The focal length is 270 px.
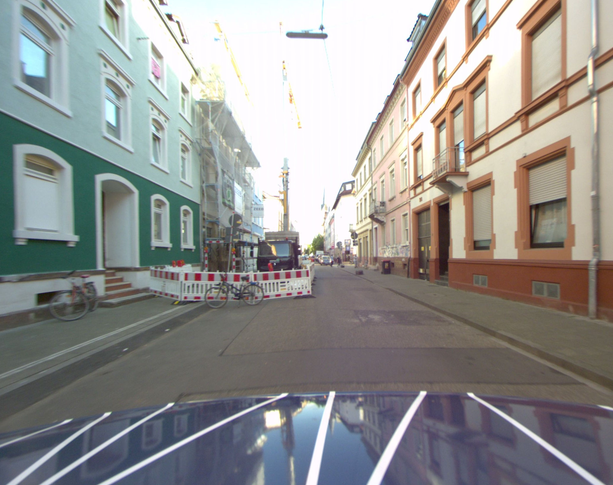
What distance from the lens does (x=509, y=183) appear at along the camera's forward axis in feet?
24.2

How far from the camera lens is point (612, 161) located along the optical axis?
4661 mm

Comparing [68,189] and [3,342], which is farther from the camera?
[68,189]

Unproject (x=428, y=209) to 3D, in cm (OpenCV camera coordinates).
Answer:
(623, -165, 1307)

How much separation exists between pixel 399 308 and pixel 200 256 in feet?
37.5

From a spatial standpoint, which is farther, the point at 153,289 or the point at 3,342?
the point at 153,289

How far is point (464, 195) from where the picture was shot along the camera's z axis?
31.7ft

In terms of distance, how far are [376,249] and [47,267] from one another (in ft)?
71.1

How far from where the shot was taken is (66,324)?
690 centimetres

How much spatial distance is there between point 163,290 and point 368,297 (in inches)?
327

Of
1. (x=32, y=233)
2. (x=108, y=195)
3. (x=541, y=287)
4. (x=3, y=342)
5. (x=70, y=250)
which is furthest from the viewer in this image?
(x=108, y=195)

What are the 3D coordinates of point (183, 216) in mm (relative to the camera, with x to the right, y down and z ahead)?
(-6056, -1277, 14379)

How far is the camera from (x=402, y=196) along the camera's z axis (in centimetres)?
1683

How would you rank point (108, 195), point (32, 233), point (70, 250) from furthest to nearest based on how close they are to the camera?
point (108, 195) → point (70, 250) → point (32, 233)

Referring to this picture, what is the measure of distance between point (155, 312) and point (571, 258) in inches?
429

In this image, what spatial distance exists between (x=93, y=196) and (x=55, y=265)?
223 cm

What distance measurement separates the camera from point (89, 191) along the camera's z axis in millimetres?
8188

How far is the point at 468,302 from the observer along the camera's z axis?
25.6ft

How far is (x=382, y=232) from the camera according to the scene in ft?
71.4

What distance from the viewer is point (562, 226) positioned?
622cm

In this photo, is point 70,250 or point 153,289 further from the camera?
point 153,289

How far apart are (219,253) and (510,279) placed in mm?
16540

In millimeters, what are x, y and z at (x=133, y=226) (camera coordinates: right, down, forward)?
(-5841, -522, 9960)
